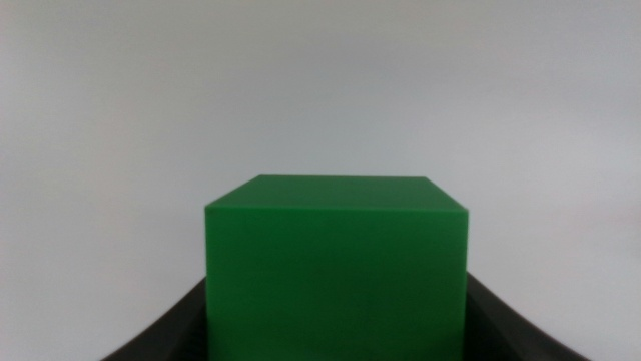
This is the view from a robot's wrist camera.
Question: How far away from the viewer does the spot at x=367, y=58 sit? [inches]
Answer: 12.4in.

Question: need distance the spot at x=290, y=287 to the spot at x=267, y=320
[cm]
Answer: 0.9cm.

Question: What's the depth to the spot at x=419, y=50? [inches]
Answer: 12.3in.

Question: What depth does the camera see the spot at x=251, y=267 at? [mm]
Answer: 96mm.

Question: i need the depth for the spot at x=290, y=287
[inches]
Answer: 3.8in.

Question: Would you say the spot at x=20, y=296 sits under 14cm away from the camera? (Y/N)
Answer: N.

